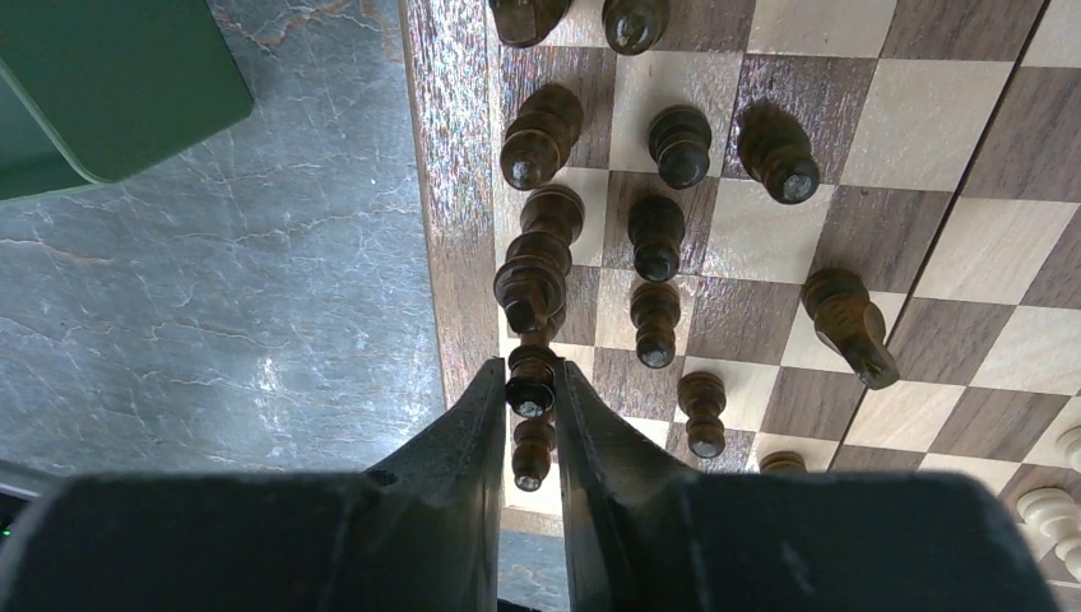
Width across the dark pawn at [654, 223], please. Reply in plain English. Around 0.5 inches, I'd say.
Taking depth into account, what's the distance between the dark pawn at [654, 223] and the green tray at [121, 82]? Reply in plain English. I get 5.5 inches.
